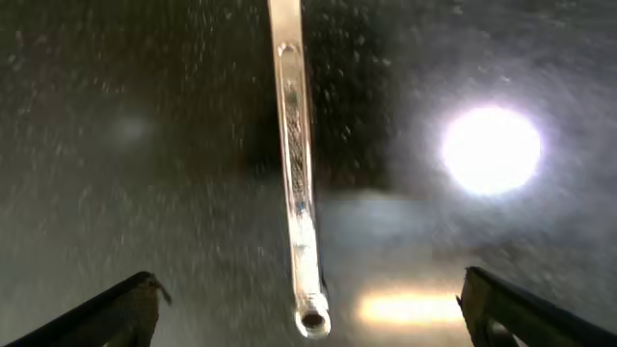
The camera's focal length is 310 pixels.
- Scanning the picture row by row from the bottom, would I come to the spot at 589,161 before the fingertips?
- No.
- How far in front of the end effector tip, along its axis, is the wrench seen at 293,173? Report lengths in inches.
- 2.3 in.
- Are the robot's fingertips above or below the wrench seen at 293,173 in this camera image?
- Below.
